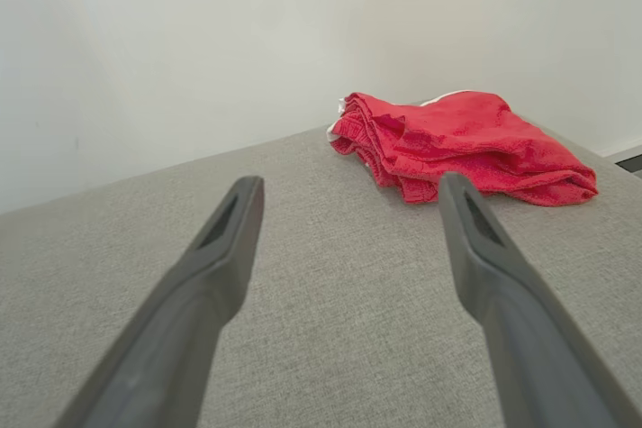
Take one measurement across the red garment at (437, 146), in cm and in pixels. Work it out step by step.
Physical size ≈ 19.4 cm
Opposite edges: (331, 144), (568, 150)
Apparent size = √((568 − 331)² + (150 − 144)²) = 237 px
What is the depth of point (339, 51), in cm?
60.7
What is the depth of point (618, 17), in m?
0.71
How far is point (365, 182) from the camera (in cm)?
35.5
